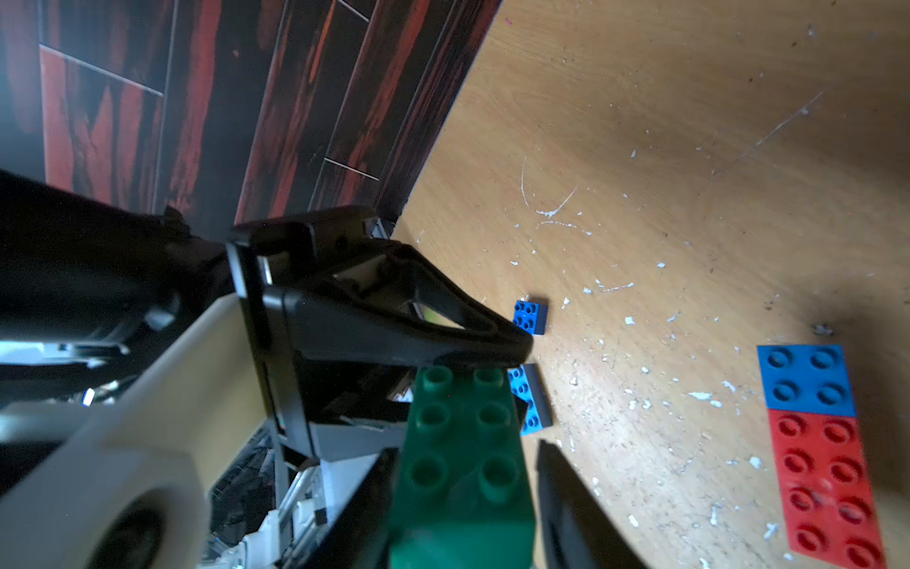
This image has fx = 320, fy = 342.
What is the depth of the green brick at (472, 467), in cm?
7.7
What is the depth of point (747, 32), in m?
0.250
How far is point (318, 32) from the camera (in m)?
0.497
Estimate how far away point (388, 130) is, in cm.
60.7
